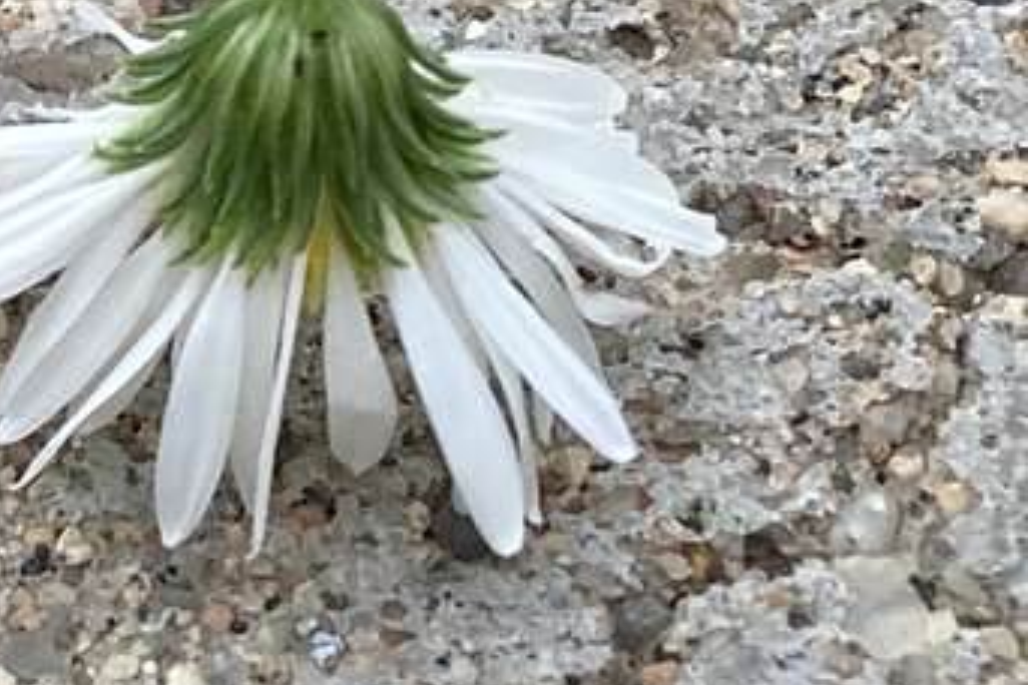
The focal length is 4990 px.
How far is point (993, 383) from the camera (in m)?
0.157
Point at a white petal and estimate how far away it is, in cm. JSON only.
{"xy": [461, 410], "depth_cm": 14.9}
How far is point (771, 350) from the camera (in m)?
0.158
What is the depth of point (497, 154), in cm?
15.2
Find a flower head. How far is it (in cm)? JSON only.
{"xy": [296, 229], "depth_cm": 14.9}
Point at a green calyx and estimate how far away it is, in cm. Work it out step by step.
Position in the image: (299, 118)
Edges: (124, 76), (494, 169)
Span in the image = √((494 - 124)² + (169 - 76)²) = 382 px
Actual span ≈ 1.1 cm
Distance from the camera = focal length × actual span / span in the image = 4990 × 1.1 / 382 = 14.4 cm
